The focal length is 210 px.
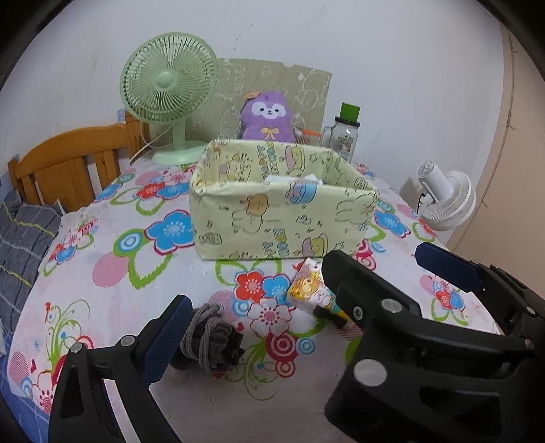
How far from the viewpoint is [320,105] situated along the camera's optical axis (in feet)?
1.85

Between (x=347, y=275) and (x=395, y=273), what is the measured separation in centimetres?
22.2

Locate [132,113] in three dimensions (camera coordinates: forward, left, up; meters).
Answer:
(0.322, 0.314, 0.275)

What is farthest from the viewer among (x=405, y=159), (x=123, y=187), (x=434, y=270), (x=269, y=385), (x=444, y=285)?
(x=405, y=159)

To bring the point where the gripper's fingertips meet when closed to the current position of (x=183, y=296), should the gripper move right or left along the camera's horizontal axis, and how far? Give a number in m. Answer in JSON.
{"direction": "left", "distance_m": 0.050}

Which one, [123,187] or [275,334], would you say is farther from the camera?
[123,187]

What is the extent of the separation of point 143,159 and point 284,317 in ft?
1.82

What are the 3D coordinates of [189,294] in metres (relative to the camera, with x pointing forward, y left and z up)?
(0.196, 0.087, -0.057)

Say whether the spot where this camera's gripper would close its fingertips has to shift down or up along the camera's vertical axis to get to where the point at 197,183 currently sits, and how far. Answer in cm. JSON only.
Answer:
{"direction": "up", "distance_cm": 8.2}

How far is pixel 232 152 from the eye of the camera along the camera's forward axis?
11.59 inches

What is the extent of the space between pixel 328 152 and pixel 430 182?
0.58 metres

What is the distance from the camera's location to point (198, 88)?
0.33 meters

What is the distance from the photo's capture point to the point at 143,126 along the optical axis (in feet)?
1.58

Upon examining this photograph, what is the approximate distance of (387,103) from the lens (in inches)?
22.02

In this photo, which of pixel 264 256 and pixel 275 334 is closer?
pixel 275 334

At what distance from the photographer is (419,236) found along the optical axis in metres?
0.34

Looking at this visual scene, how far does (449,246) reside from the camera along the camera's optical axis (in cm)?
102.1

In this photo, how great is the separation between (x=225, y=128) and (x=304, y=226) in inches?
20.75

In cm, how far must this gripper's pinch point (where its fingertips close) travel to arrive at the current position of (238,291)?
8.8

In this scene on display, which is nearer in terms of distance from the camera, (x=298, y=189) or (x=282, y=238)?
(x=298, y=189)

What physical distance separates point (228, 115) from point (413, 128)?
2.325 feet

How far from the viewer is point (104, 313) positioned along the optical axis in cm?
15.4

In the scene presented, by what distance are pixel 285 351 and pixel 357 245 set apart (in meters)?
0.16

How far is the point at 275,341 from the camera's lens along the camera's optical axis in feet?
0.56

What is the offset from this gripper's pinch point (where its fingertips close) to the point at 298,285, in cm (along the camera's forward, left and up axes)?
(6.2, -2.3, -1.0)

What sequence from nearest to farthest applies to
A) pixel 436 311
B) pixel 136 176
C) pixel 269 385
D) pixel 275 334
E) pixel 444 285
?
pixel 269 385, pixel 275 334, pixel 436 311, pixel 444 285, pixel 136 176

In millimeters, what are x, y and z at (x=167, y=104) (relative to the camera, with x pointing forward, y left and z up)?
(325, 222, 277)
